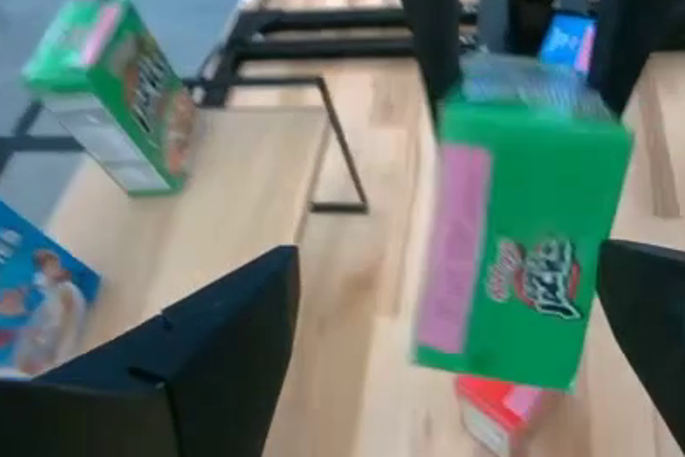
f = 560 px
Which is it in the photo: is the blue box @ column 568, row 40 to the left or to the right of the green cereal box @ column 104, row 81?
right

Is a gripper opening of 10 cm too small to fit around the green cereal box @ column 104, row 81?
No.

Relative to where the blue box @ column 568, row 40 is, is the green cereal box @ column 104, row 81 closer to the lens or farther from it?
closer

